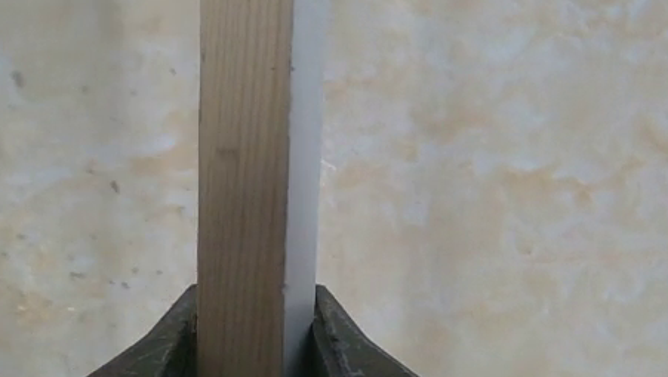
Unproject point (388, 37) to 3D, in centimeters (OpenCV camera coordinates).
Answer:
(2.3, -6.5, 28.2)

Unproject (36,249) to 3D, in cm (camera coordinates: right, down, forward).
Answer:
(-12.2, 2.5, 25.2)

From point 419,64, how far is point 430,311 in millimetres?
114

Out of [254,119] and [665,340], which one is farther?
[665,340]

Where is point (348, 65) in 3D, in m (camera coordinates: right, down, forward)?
(0.006, -0.053, 0.279)

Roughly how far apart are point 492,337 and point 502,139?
0.10 metres

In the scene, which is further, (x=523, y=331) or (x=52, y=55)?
(x=523, y=331)

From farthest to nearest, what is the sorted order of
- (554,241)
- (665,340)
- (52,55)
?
(665,340), (554,241), (52,55)

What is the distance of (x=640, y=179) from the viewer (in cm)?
32.8

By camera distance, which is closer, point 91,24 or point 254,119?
point 254,119

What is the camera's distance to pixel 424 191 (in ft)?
0.97

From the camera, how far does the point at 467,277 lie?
0.31 metres

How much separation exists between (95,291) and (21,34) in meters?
0.11

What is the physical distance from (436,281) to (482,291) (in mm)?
25

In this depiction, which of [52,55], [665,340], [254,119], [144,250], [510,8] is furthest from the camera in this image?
[665,340]

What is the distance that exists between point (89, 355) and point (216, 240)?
19.1cm

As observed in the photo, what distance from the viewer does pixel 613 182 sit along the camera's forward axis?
32.4cm

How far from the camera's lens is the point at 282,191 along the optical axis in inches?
4.01

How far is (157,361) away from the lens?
0.09 meters

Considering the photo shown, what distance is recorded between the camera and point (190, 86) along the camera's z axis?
0.856 feet

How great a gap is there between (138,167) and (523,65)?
0.18 meters

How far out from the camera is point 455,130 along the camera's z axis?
0.30m

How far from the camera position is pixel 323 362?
0.333 feet
